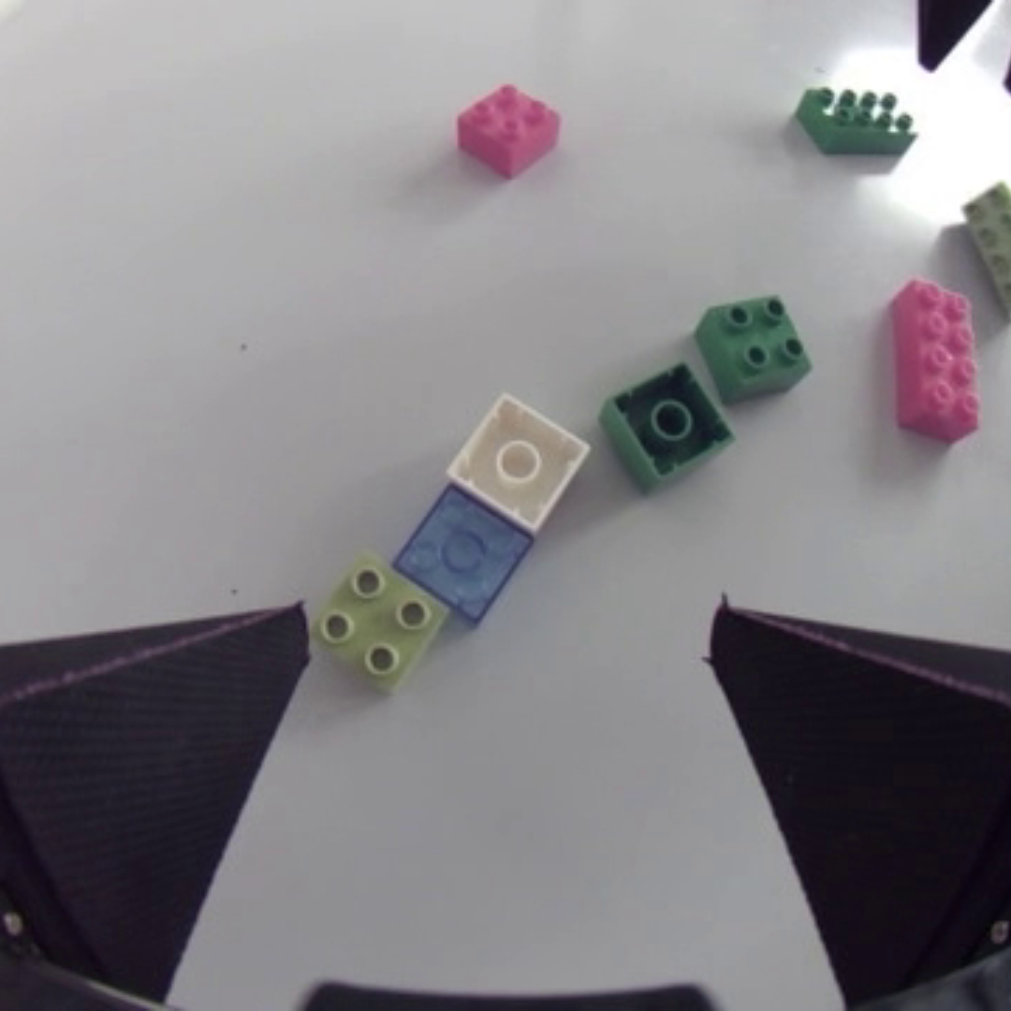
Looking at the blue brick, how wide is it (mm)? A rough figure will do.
31 millimeters
